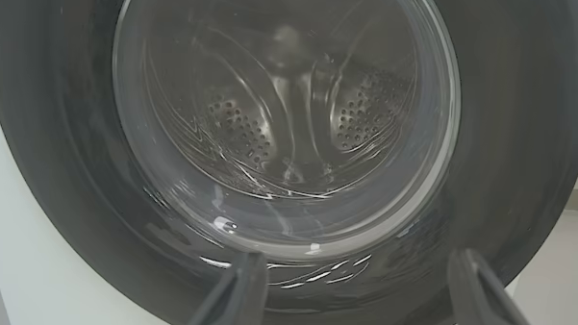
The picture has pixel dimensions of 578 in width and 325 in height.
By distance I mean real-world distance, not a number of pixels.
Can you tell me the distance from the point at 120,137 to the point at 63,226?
100 millimetres

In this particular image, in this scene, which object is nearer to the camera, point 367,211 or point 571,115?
point 571,115

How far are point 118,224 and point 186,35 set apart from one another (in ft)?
0.627

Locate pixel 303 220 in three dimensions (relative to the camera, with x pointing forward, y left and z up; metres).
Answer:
(0.514, -0.017, -0.064)

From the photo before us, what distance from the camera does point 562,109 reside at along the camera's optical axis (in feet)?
1.057

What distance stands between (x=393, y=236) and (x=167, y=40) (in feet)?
0.929

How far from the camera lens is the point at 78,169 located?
45.8cm

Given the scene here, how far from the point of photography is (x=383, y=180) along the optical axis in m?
0.482

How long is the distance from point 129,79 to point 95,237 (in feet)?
0.506

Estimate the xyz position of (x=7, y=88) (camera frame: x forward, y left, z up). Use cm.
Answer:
(42.4, 23.0, 6.0)

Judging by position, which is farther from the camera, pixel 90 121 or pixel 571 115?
pixel 90 121

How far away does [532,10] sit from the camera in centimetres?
31.2

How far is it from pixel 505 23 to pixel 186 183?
34.2 centimetres

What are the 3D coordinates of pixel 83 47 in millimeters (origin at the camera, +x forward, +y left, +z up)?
(430, 172, 96)

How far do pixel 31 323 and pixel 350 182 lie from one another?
0.396 metres

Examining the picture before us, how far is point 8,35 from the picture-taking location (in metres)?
0.404

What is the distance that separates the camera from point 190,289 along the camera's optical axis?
0.492 meters

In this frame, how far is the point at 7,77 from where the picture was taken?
0.419 m

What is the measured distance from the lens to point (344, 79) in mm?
467

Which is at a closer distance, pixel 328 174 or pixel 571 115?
pixel 571 115

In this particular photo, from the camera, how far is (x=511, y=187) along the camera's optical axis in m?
0.368
